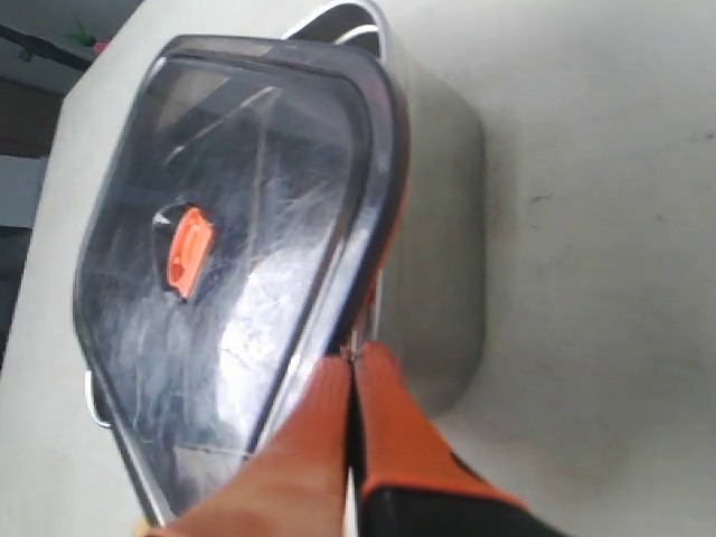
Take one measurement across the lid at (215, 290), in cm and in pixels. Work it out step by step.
Real span ≈ 14.4 cm
Edge pixels: (139, 494), (309, 42)
Span in the image = √((309 - 139)² + (494 - 42)²) = 483 px
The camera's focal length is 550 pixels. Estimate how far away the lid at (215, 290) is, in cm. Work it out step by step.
Depth = focal length × real span / span in the image = 550 × 14.4 / 483 = 16.4 cm
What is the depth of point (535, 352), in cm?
17.1
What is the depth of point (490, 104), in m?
0.208
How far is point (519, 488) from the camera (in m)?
0.166
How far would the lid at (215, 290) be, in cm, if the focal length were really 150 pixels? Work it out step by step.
Depth = focal length × real span / span in the image = 150 × 14.4 / 483 = 4.5 cm
